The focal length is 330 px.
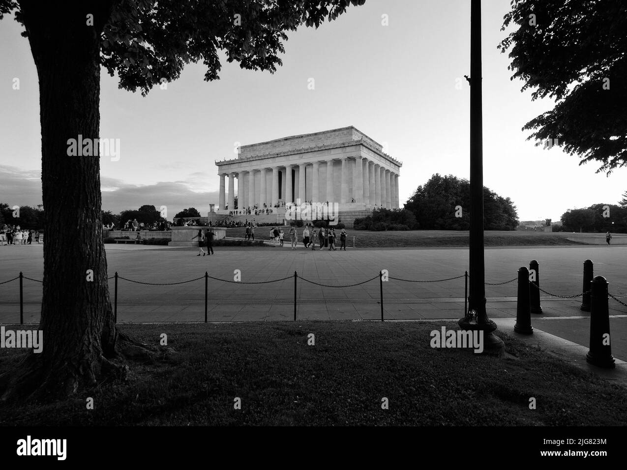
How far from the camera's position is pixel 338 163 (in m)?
74.7

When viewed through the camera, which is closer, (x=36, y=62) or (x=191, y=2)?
(x=36, y=62)

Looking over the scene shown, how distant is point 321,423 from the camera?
325 cm

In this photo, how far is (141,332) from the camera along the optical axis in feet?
20.0

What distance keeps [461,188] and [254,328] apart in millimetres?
74744

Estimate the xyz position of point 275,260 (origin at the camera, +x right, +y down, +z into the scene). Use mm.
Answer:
(-2373, 1624, 20550)

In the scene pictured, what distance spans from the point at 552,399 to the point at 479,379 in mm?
755

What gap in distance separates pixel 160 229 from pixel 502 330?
46.2 metres

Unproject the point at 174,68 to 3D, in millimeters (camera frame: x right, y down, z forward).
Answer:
(-3258, -3894, 7668)

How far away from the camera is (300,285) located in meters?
12.0

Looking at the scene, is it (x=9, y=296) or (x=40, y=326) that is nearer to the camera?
(x=40, y=326)

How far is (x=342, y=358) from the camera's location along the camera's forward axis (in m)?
4.81

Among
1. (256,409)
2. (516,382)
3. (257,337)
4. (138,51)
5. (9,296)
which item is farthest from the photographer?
(9,296)

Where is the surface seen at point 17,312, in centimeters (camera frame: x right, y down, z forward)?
(-754, 199, 832)

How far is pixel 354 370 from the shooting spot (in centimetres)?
440

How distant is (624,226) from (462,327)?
97.1 m

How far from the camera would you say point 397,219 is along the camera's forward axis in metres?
52.8

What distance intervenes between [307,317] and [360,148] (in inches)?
2566

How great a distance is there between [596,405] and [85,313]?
611 centimetres

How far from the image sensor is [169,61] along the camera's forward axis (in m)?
7.44

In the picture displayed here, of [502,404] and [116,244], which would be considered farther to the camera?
[116,244]

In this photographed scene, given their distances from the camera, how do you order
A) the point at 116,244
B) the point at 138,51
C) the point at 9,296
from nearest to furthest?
the point at 138,51
the point at 9,296
the point at 116,244

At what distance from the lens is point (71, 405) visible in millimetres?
3490
